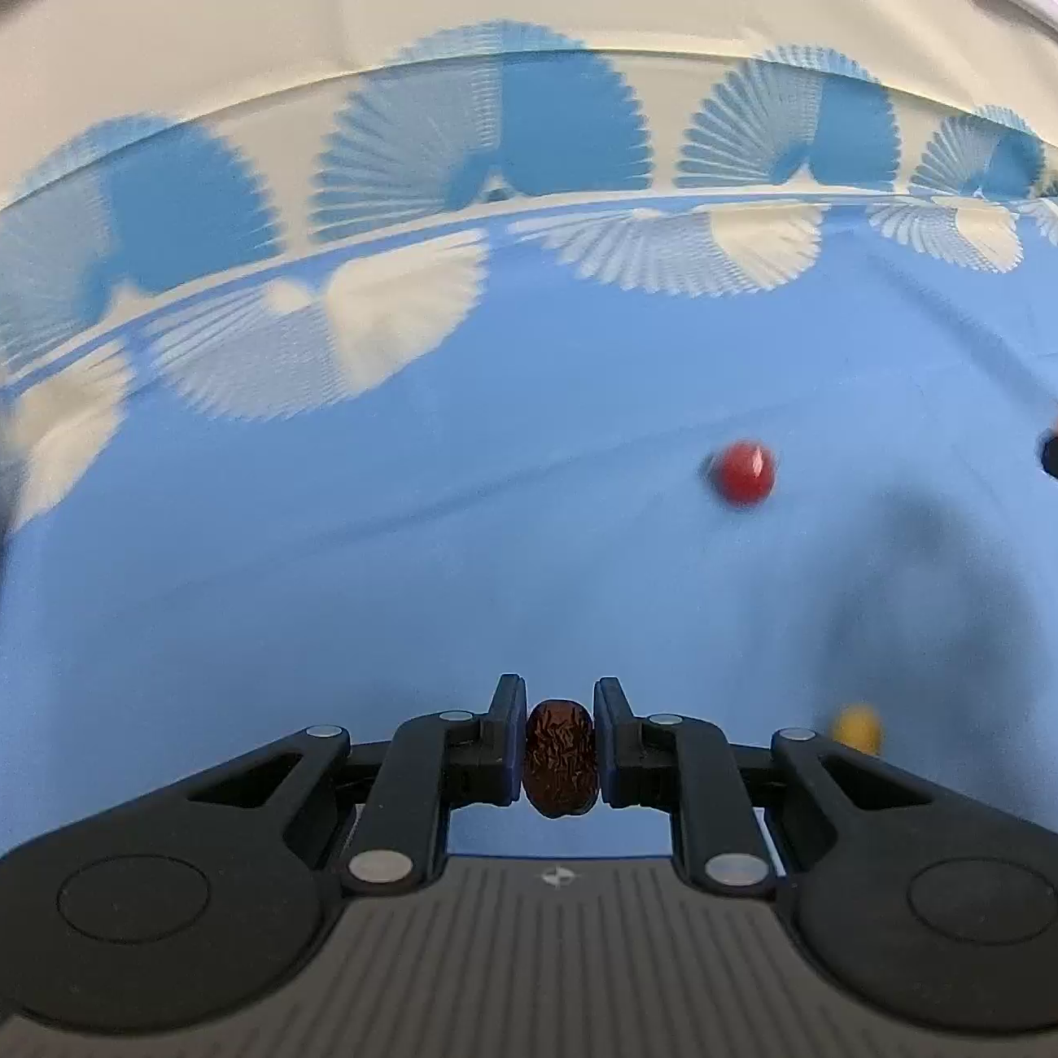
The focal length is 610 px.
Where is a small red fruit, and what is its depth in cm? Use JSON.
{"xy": [744, 473], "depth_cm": 30.0}
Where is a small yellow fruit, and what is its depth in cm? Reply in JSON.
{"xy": [858, 727], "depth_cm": 22.9}
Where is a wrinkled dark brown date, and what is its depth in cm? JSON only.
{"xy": [561, 762], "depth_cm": 12.1}
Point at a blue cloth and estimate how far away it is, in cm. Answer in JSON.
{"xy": [337, 570], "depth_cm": 29.6}
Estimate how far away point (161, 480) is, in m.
0.331
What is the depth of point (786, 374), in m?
0.356
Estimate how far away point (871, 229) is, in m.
0.447
